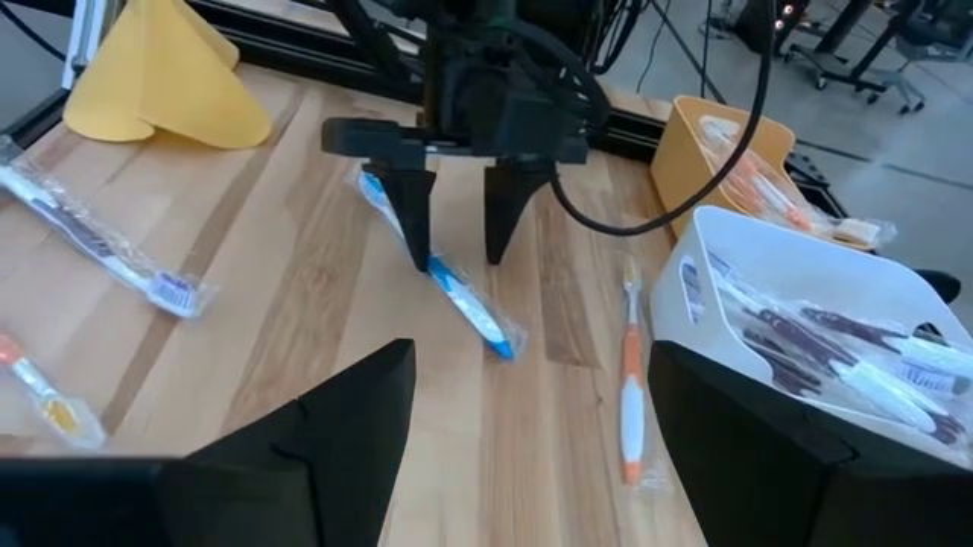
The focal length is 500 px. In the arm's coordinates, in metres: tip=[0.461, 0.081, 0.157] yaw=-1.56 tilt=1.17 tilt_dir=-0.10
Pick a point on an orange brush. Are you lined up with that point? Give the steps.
Orange brush: pixel (630, 385)
Going straight down, the gripper lands: below the picture
Gap right in the picture: about 0.128 m
Gap up in the picture: about 0.119 m
Picture right, in the arm's axes = (cos(yaw), sin(yaw)) = (cos(-1.56), sin(-1.56)) = (0.011, -1.000)
Picture up, in the arm's axes = (-sin(yaw), cos(yaw)) = (1.000, 0.011)
Move = gap right * picture right + gap up * picture up = 0.128 * (0.011, -1.000) + 0.119 * (1.000, 0.011) = (0.120, -0.127) m
Target = tip + move = (0.461, 0.081) + (0.120, -0.127) = (0.581, -0.046) m
Length of the move = sqrt(0.120^2 + (-0.127)^2) = 0.175 m
Lined up (within 0.02 m)? 0.175 >= 0.02, so no
